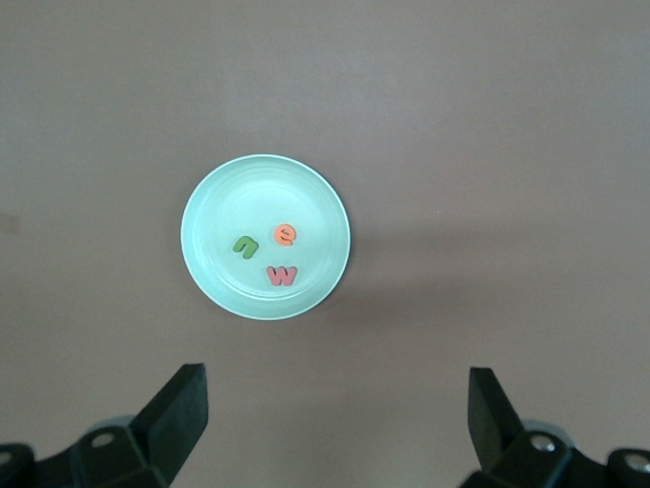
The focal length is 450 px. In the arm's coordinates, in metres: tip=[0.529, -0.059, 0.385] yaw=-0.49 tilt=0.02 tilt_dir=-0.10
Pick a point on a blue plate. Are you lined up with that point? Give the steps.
Blue plate: at (265, 222)
Spot straight below the gripper: (354, 227)
Error right in the image ≈ -0.109 m
Error up in the image ≈ 0.009 m
Image right, in the arm's axes = (cos(yaw), sin(yaw)) = (cos(-0.49), sin(-0.49)) = (0.882, -0.471)
Image up, in the arm's axes = (-sin(yaw), cos(yaw)) = (0.471, 0.882)
Move = error right × image right + error up × image up = -0.109 × (0.882, -0.471) + 0.009 × (0.471, 0.882) = (-0.092, 0.059) m
Target = tip + move = (0.529, -0.059) + (-0.092, 0.059) = (0.437, 0.000) m
Distance to move = √((-0.092)² + 0.059²) = 0.109 m
Lined up (within 0.02 m)? 0.109 ≥ 0.02, so no
